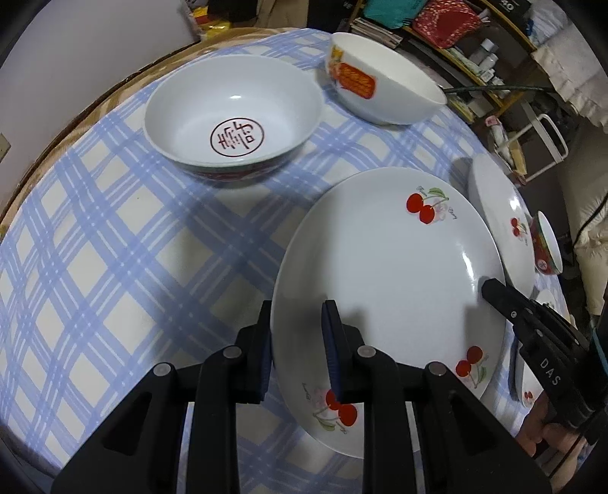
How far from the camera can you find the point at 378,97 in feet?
0.536

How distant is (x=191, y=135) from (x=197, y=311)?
12.4cm

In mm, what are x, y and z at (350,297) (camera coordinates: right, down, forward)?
(29, 30, 136)

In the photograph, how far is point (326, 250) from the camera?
0.131 meters

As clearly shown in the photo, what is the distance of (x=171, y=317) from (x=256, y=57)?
0.191m

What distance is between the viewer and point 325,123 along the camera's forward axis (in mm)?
187

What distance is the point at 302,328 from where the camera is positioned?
0.115 m

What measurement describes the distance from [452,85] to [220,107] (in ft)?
3.261

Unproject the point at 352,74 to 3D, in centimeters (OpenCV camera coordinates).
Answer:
(4.4, -14.8, 15.7)

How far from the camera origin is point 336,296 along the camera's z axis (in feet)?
0.437

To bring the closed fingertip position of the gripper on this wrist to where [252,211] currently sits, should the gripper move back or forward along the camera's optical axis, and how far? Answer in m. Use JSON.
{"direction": "forward", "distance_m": 0.020}

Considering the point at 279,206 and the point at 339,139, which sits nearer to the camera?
the point at 279,206

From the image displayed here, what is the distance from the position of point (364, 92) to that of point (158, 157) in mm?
179

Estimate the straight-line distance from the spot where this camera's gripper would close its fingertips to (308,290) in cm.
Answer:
1.6

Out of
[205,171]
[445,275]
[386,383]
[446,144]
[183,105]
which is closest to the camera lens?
[386,383]

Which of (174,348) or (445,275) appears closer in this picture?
(174,348)

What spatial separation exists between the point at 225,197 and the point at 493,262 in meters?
0.215

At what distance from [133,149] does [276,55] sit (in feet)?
0.670

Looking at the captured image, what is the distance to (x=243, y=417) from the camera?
11.6cm

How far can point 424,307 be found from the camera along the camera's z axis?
5.72 inches

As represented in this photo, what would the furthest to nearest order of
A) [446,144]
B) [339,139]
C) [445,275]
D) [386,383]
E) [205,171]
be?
[446,144] > [339,139] > [445,275] > [205,171] > [386,383]

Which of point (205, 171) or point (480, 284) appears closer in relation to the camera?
point (205, 171)

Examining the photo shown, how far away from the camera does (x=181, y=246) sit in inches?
5.29

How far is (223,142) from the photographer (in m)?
0.155

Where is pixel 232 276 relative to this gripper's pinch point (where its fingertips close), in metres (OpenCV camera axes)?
(-0.041, -0.017, 0.006)

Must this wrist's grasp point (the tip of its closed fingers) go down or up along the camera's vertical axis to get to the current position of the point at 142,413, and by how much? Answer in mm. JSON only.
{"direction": "down", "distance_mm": 17}

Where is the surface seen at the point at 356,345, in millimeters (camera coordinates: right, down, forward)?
(21, 38, 84)
